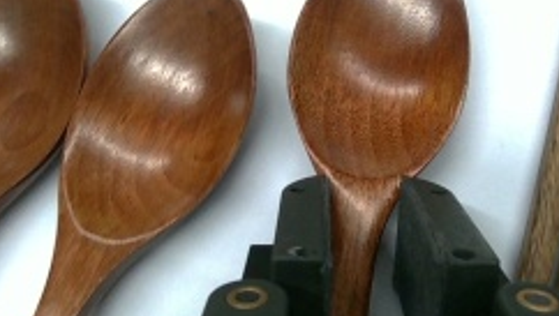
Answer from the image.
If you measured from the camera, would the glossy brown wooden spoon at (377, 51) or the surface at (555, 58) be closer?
The glossy brown wooden spoon at (377, 51) is nearer the lens.
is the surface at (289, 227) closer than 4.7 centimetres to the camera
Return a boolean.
False
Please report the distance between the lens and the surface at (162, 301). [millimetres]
Its depth is about 117 millimetres.
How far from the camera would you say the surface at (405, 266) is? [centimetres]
The depth is 8.6 centimetres.
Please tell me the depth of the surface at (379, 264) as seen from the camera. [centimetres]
Its depth is about 9.6 centimetres.
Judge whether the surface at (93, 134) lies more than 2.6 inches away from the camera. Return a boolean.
True
